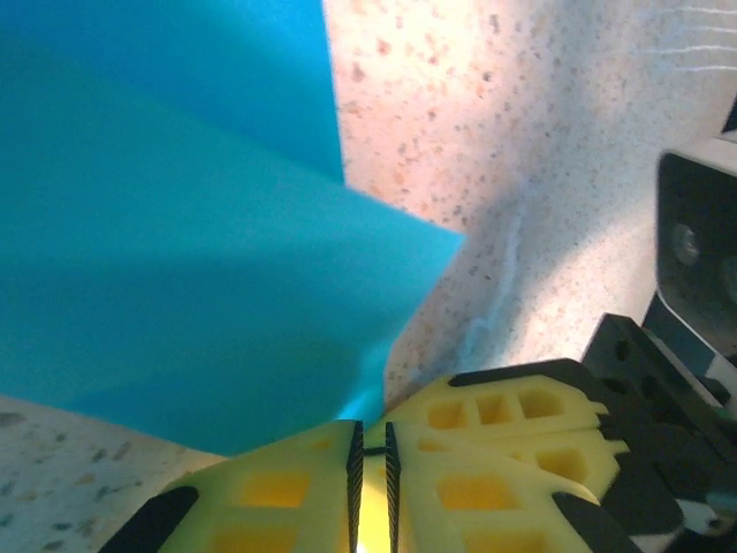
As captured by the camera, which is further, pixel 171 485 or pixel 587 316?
pixel 587 316

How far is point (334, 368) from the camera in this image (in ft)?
0.324

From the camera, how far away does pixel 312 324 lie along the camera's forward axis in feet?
0.288

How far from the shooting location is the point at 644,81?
0.196 meters

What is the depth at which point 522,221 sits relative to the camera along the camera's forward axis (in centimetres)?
14.9

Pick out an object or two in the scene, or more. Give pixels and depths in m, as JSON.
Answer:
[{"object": "paper", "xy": [196, 254], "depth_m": 0.062}]

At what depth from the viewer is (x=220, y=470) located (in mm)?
67

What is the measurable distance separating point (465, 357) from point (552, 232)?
0.207ft

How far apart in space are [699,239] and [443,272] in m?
0.058

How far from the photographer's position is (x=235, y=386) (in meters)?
0.078

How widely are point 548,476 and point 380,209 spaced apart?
0.182ft

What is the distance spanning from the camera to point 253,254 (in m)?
0.069

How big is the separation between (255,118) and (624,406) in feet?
0.352

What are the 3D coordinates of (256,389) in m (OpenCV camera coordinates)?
(-0.021, 0.021, 0.083)

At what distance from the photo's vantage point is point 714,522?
0.086 meters

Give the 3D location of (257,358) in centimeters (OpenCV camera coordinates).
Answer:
(-2.0, 1.5, 8.0)

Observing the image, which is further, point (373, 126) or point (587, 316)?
point (587, 316)

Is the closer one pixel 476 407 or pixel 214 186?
pixel 214 186
